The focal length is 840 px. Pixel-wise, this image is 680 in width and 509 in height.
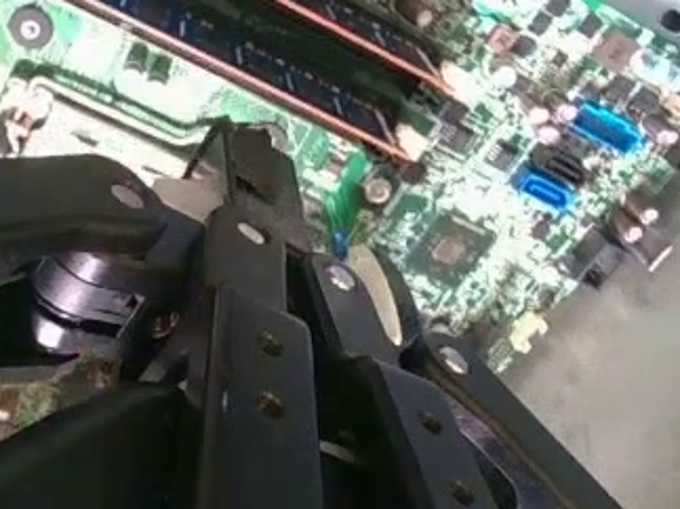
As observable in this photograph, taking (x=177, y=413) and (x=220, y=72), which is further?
(x=220, y=72)

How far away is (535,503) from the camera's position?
106 mm

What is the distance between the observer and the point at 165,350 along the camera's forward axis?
0.101 m

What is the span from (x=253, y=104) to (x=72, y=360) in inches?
5.89

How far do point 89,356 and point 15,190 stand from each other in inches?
0.95

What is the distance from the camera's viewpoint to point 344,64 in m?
0.233

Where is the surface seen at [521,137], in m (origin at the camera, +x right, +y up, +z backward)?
(0.054, 0.036, -0.261)

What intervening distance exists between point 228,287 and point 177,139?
148 millimetres

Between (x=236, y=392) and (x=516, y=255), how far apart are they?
21.3cm

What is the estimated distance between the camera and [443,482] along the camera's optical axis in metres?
0.085

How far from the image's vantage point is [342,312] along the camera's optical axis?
0.383 ft

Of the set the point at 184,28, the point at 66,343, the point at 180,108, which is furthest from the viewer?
the point at 180,108

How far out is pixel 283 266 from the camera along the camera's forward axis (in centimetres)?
11.7

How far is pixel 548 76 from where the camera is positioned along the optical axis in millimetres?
250

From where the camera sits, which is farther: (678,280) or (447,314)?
(447,314)

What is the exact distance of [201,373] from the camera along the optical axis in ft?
0.280

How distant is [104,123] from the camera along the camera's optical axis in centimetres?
23.3

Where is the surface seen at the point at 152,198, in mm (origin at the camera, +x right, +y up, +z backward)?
(-27, 8, -118)

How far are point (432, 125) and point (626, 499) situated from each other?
117mm

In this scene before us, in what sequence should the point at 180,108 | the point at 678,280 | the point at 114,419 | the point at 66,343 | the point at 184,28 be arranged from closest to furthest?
the point at 114,419
the point at 66,343
the point at 184,28
the point at 180,108
the point at 678,280

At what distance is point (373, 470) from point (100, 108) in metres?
0.169

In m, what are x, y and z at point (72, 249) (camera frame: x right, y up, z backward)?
(-0.033, 0.001, -0.100)

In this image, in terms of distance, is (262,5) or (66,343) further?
(262,5)
